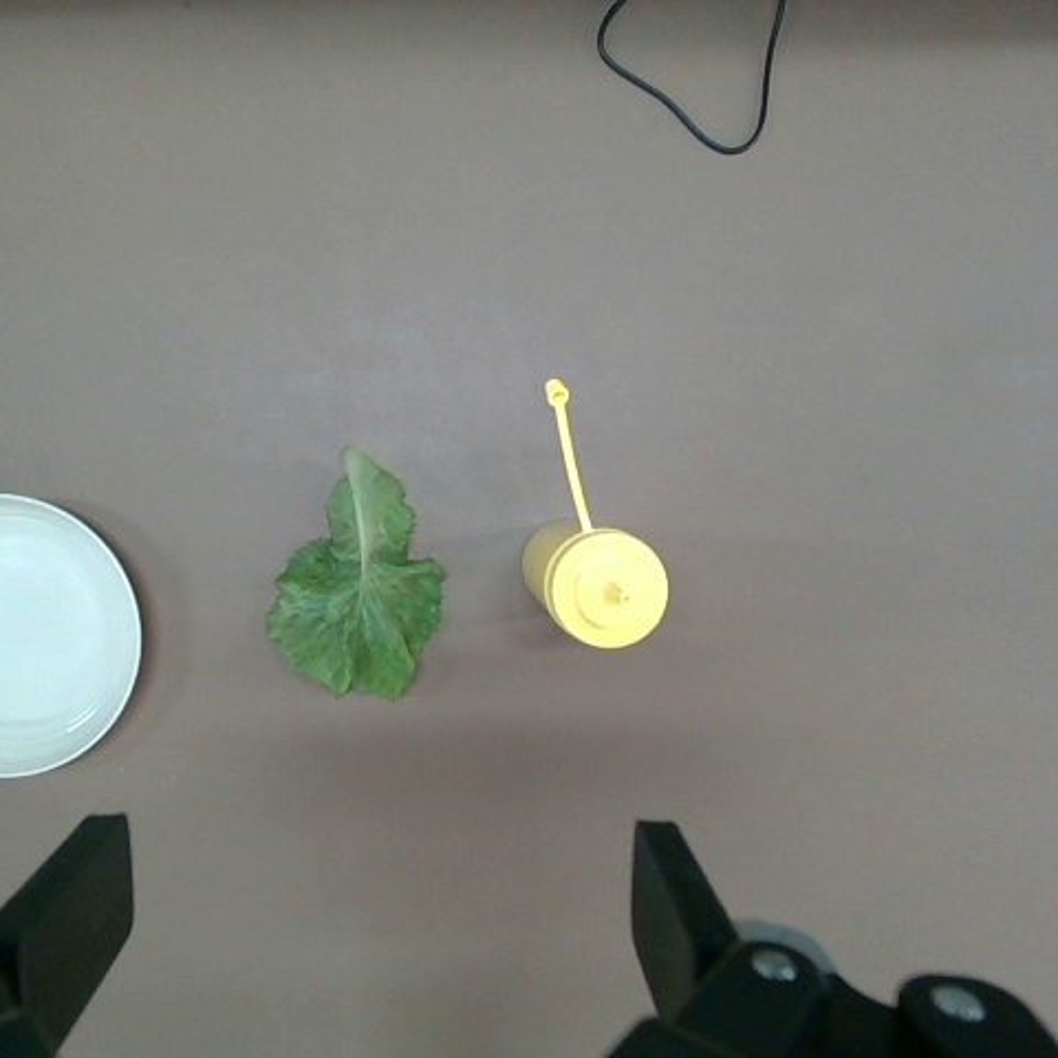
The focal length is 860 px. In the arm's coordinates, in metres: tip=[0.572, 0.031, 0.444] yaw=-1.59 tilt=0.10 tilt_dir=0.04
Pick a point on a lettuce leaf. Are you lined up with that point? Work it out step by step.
Lettuce leaf: at (355, 616)
Going straight down, the gripper lands at: (429, 605)
Offset right in the image ≈ -0.051 m
Offset up in the image ≈ -0.005 m
Image right, in the arm's axes = (cos(yaw), sin(yaw)) = (cos(-1.59), sin(-1.59)) = (-0.019, -1.000)
Image up, in the arm's axes = (-sin(yaw), cos(yaw)) = (1.000, -0.019)
Move = offset right × image right + offset up × image up = -0.051 × (-0.019, -1.000) + (-0.005) × (1.000, -0.019) = (-0.004, 0.051) m
New position = tip + move = (0.572, 0.031) + (-0.004, 0.051) = (0.568, 0.082) m
Distance to move = √((-0.004)² + 0.051²) = 0.051 m
Lined up (within 0.02 m)? 0.051 ≥ 0.02, so no
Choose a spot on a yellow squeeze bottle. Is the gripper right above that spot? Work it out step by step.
Yellow squeeze bottle: at (600, 583)
Going straight down, the gripper lands at: (429, 605)
Offset right in the image ≈ 0.090 m
Offset up in the image ≈ 0.028 m
Image right, in the arm's axes = (cos(yaw), sin(yaw)) = (cos(-1.59), sin(-1.59)) = (-0.019, -1.000)
Image up, in the arm's axes = (-sin(yaw), cos(yaw)) = (1.000, -0.019)
Move = offset right × image right + offset up × image up = 0.090 × (-0.019, -1.000) + 0.028 × (1.000, -0.019) = (0.026, -0.091) m
New position = tip + move = (0.572, 0.031) + (0.026, -0.091) = (0.598, -0.060) m
Distance to move = √(0.026² + (-0.091)²) = 0.095 m
Lined up (within 0.02 m)? 0.095 ≥ 0.02, so no
